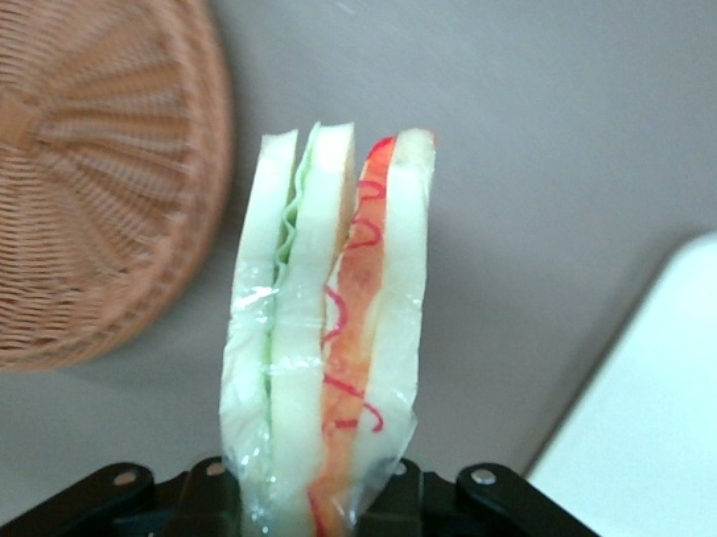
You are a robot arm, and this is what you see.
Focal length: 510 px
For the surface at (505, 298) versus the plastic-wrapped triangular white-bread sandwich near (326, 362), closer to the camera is the plastic-wrapped triangular white-bread sandwich near (326, 362).
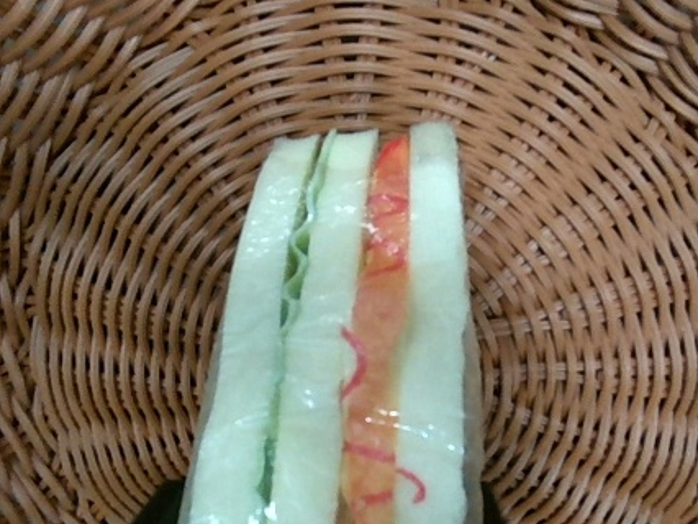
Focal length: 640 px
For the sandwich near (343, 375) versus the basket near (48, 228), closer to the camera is the sandwich.
